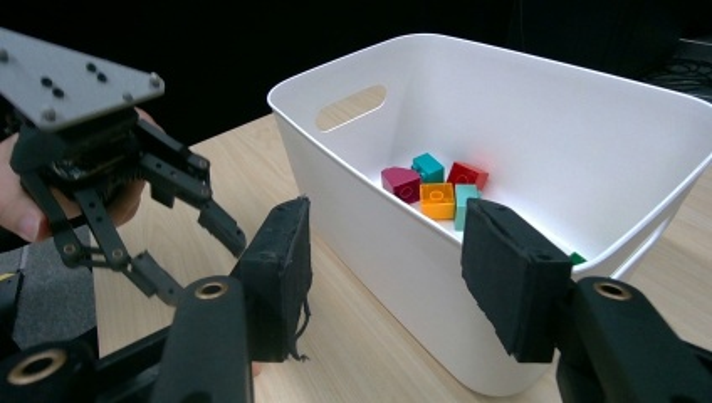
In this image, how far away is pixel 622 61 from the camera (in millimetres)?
1421

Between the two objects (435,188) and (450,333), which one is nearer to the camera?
(450,333)

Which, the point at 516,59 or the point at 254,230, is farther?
the point at 254,230

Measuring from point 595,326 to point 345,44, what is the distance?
108.0 cm

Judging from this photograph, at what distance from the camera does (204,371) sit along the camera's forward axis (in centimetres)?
5.0

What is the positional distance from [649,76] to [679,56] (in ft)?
0.58

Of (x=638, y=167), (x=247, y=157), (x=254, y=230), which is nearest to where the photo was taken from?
(x=638, y=167)

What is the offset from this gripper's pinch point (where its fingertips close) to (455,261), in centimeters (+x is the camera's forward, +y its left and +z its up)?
(4.6, -3.5, -2.0)

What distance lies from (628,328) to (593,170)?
0.26 meters

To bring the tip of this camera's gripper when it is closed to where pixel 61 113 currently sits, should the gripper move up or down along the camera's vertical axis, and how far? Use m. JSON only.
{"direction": "up", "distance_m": 0.047}

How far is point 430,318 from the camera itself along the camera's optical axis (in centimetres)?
21.9

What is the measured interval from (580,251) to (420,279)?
0.18 meters

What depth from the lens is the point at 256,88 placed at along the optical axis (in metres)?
0.95

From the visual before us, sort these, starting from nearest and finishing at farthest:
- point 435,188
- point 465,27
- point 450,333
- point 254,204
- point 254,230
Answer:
point 450,333 < point 435,188 < point 254,230 < point 254,204 < point 465,27

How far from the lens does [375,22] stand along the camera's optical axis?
1051mm

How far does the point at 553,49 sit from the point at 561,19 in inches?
4.46

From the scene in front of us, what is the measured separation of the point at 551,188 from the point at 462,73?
0.425 feet

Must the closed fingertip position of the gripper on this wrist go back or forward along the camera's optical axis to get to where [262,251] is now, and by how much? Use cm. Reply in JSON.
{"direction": "back", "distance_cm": 3.8}

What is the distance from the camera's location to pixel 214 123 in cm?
93.6

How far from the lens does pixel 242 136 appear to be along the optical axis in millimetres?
547

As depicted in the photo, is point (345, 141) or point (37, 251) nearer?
point (345, 141)

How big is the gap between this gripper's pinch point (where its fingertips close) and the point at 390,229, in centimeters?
8.7

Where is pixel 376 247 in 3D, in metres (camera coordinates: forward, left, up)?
(0.231, -0.014, -0.030)

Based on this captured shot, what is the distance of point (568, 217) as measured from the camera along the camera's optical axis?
0.31 m

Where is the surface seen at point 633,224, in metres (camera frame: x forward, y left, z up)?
(0.254, -0.195, -0.016)

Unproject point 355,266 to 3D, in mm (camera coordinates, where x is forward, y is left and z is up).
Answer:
(301, 0, -54)

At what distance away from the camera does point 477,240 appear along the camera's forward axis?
91mm
